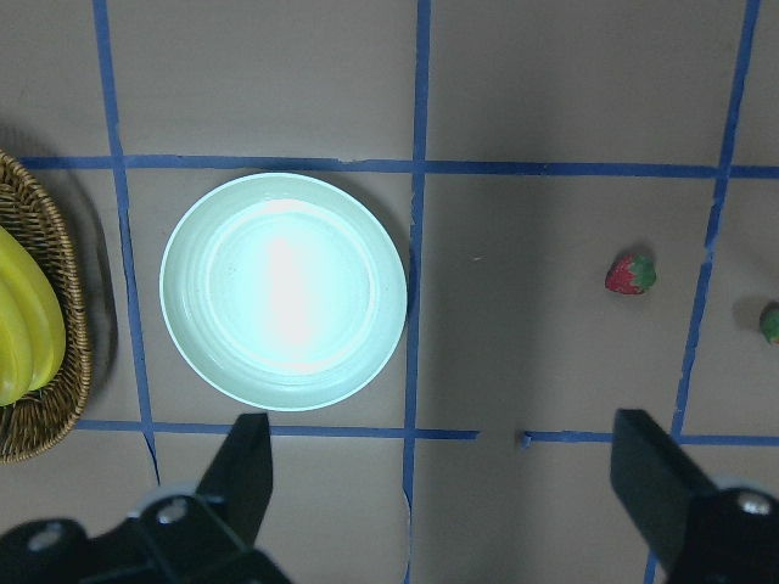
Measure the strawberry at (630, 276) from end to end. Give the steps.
Actual size ≈ 3.0 cm
Edge pixels: (628, 293), (634, 255)
Size in the image = sqrt((634 - 628)^2 + (293 - 255)^2) = 38 px
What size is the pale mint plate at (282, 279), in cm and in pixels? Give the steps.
Actual size ≈ 19.6 cm
Edge pixels: (160, 292), (405, 292)
Size in the image = 405 - 160 = 245 px
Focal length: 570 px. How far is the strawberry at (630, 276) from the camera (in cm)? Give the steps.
Distance from the camera = focal length * actual size / size in the image = 570 * 3.0 / 38 = 45.0 cm
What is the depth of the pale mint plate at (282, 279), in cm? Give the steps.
Distance from the camera = focal length * actual size / size in the image = 570 * 19.6 / 245 = 45.6 cm
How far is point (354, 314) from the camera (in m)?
0.47
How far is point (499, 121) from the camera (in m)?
0.44
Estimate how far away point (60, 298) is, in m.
0.46
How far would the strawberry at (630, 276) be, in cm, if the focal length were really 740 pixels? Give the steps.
Distance from the camera = focal length * actual size / size in the image = 740 * 3.0 / 38 = 58.4 cm
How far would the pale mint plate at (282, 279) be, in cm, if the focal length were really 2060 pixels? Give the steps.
Distance from the camera = focal length * actual size / size in the image = 2060 * 19.6 / 245 = 164.8 cm
